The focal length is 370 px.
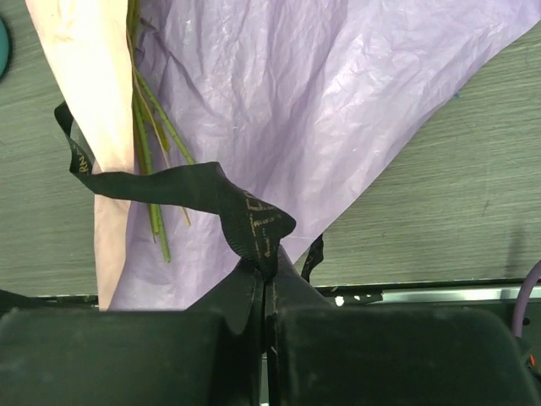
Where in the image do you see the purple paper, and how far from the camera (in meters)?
(298, 85), 0.325 meters

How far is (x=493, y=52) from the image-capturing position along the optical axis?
0.271 meters

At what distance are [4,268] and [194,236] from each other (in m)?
0.260

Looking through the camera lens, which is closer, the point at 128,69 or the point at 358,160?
the point at 128,69

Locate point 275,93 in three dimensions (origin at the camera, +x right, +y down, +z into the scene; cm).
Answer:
(0.4, -9.9, 33.1)

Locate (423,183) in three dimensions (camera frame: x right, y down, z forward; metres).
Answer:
(0.129, -0.017, 0.309)

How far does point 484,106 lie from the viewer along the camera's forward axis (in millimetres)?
292

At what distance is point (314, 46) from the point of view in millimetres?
314

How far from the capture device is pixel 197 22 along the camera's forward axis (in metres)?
0.344

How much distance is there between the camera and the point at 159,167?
1.200 feet

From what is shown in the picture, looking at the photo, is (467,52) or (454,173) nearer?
(467,52)

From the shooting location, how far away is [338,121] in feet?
1.035

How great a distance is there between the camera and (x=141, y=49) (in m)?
0.364

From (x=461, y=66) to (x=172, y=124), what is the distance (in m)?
0.255

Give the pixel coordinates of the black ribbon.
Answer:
(172, 182)

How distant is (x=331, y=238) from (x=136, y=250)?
0.660 ft

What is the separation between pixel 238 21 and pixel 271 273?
295mm

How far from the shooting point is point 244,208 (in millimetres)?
121

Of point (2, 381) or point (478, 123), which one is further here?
point (478, 123)
